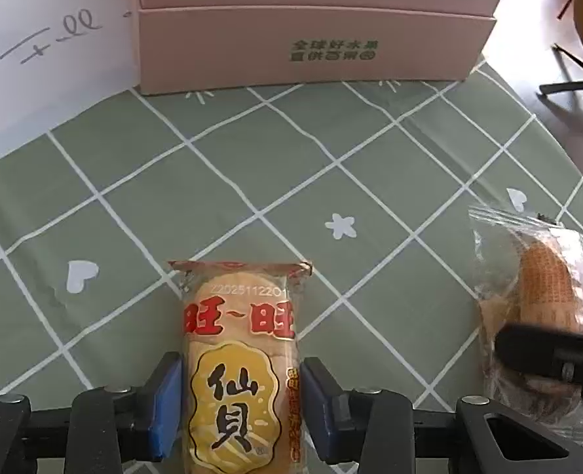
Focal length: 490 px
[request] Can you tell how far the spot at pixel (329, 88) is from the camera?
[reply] About 25.9 centimeters
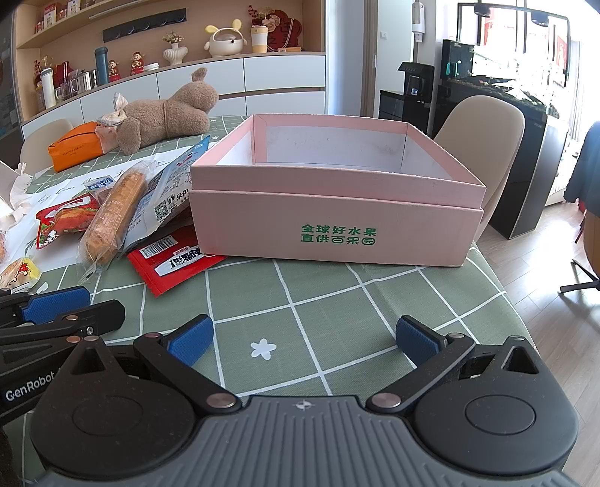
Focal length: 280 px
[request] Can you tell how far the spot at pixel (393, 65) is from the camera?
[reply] About 242.1 centimeters
